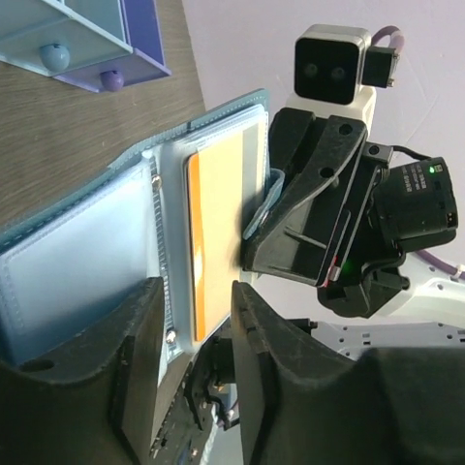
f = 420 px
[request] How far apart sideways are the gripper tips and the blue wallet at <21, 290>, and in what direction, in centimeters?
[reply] left: 3.8 cm
